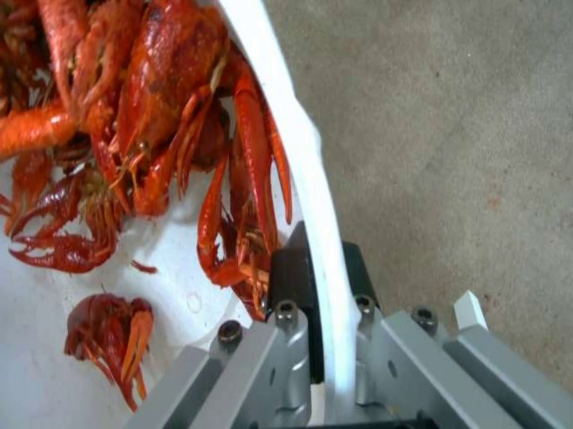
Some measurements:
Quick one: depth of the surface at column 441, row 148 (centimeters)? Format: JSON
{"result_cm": 63.3}
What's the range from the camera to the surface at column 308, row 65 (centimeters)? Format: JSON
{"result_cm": 66.4}
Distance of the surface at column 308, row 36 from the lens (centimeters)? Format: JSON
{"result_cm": 65.2}
